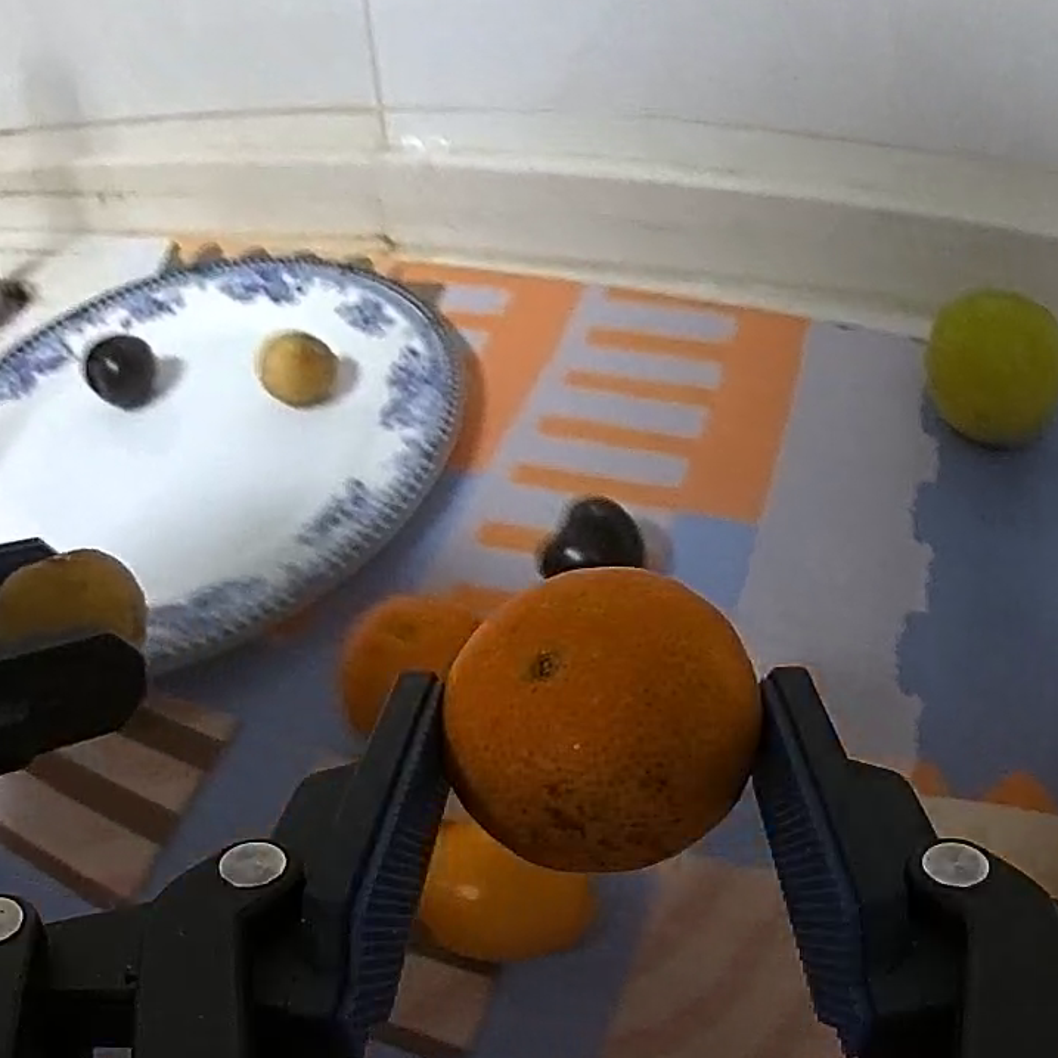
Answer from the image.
From the camera's view, the dark round fruit at (599, 534) is not on which side of the yellow-green fruit at (1001, 354): right or left?
Answer:
Right
To help someone find the yellow-green fruit at (1001, 354), should I tell them to look left of the dark round fruit at (599, 534) in the image?
Answer:
No
Would an on-camera flash light the small orange fruit at (599, 720) less strongly than the yellow-green fruit at (1001, 354)?
Answer:
No
